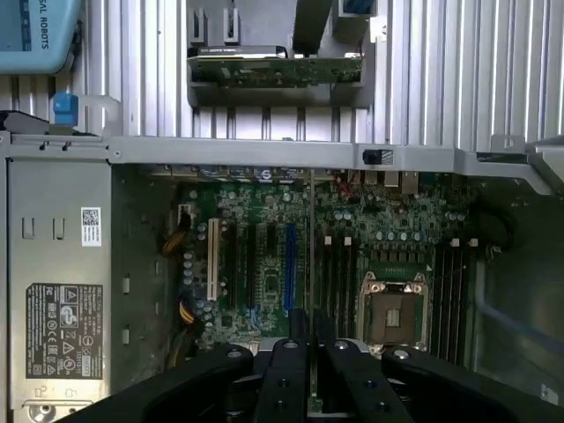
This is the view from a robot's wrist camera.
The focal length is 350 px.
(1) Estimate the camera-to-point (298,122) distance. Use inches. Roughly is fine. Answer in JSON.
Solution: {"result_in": 15}
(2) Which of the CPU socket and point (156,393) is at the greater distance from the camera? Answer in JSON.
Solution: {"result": "CPU socket"}
